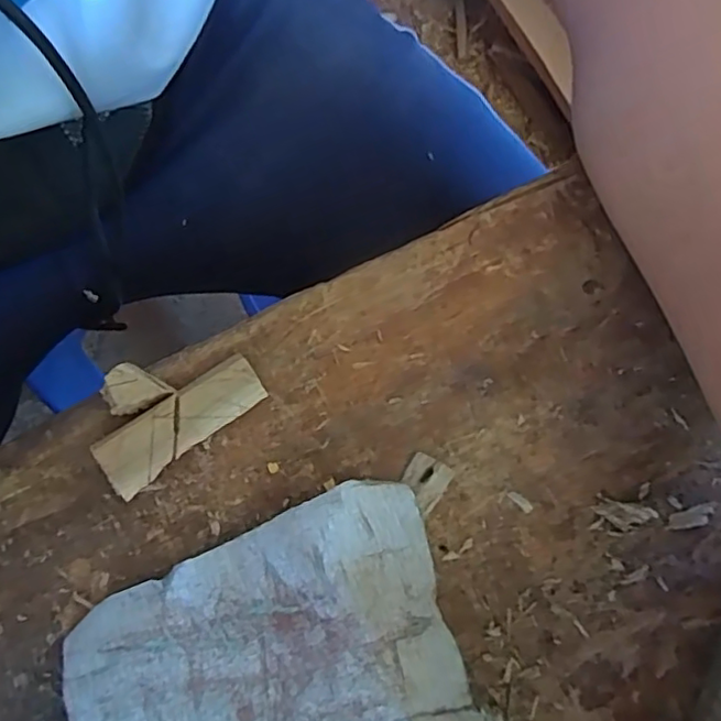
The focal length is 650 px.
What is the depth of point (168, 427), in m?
0.22
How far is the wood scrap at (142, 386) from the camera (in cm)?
23.1
